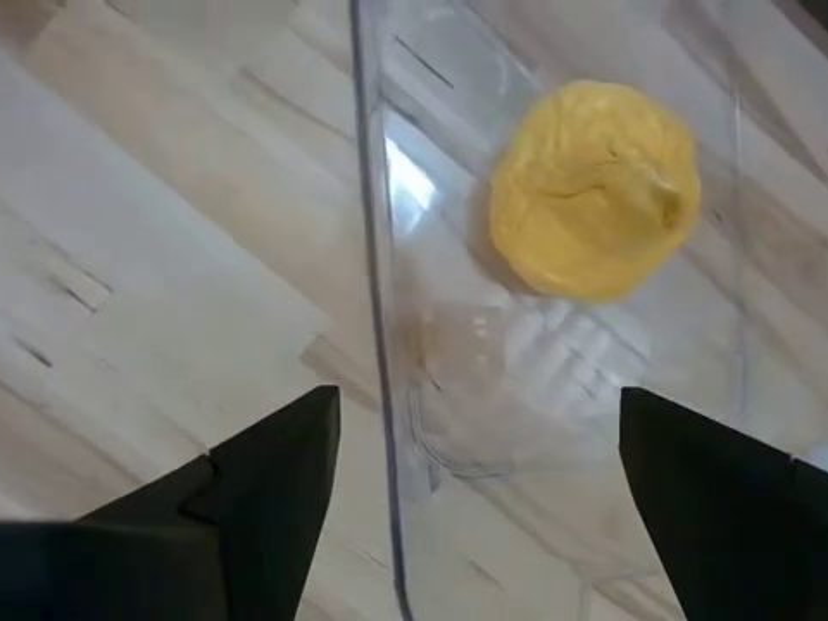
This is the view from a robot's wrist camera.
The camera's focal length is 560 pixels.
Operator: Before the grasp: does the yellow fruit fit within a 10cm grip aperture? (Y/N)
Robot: Y
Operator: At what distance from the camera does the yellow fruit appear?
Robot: From the viewpoint of this photo, the yellow fruit is 16.6cm away.
